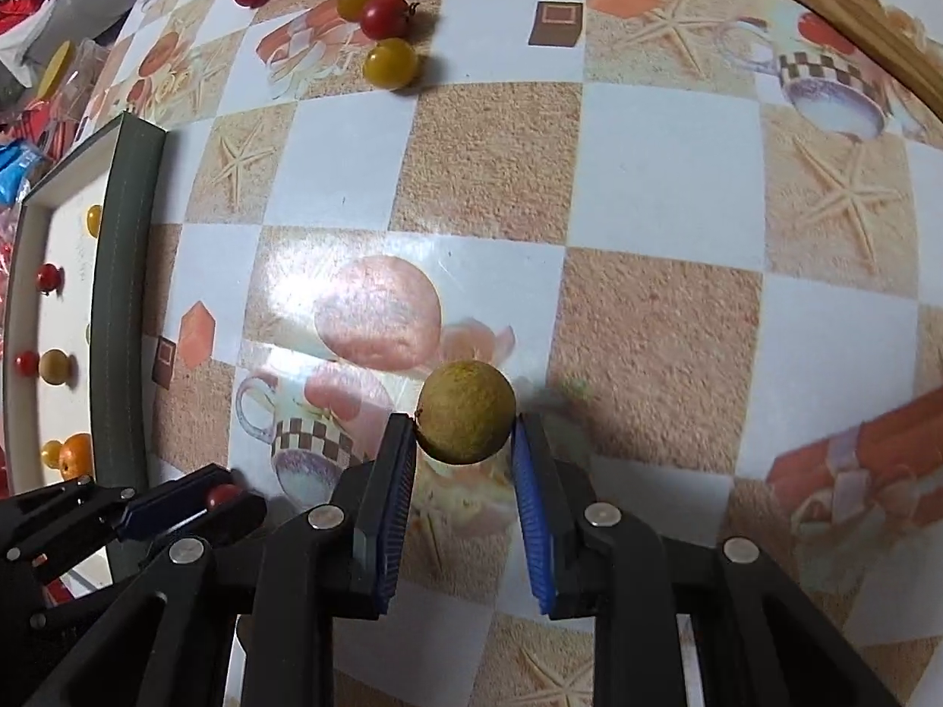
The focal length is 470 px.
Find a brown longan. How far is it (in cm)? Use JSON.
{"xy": [465, 412], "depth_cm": 11.0}
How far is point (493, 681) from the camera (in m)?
0.135
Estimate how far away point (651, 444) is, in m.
0.131
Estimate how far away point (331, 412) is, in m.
0.171
